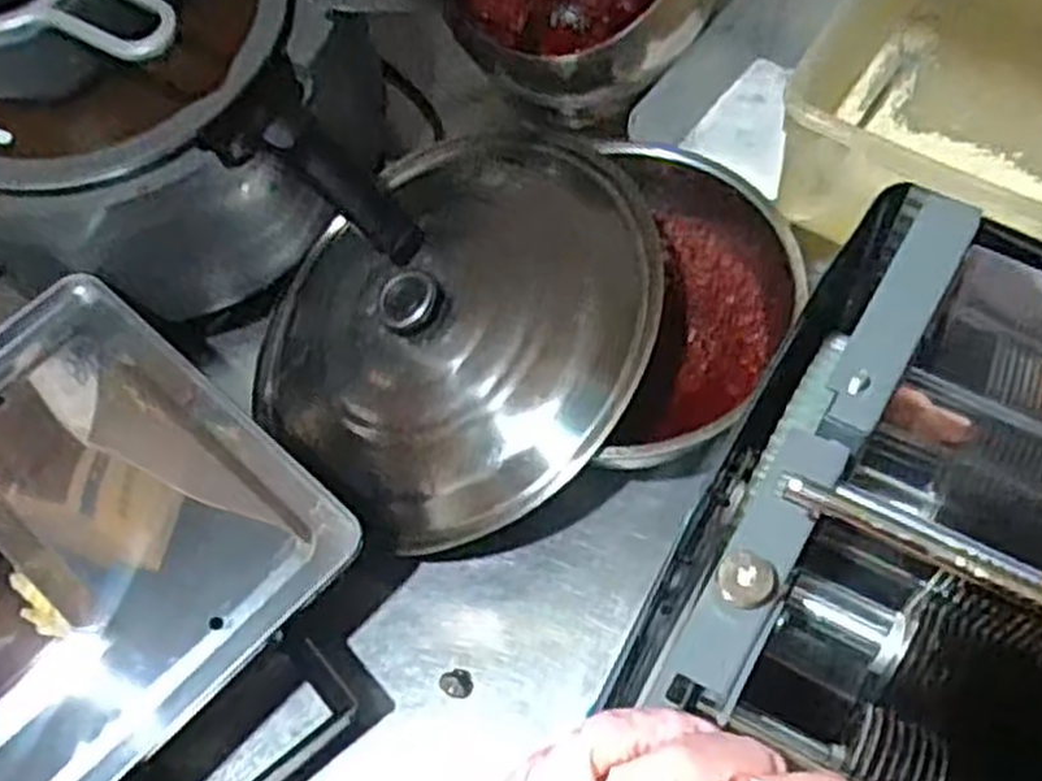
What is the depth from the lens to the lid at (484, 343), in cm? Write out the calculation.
Opposite edges: (622, 171), (322, 482)
Actual size across the view ≈ 29.1 cm
Apparent size = √((622 − 322)² + (482 − 171)²) = 432 px
Focal length ≈ 960 px
Depth = focal length × actual size ÷ apparent size = 960 × 29.1 ÷ 432 = 64.7 cm
